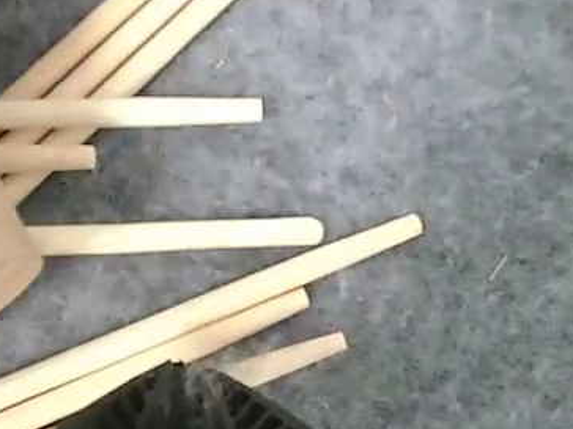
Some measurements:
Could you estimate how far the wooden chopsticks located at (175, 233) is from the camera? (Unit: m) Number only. 0.135
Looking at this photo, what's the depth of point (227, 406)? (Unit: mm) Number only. 115
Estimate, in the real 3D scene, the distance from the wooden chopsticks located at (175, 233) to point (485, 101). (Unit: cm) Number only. 6.6
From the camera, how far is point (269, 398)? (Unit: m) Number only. 0.134
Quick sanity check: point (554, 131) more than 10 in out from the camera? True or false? false
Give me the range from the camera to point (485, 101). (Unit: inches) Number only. 5.7
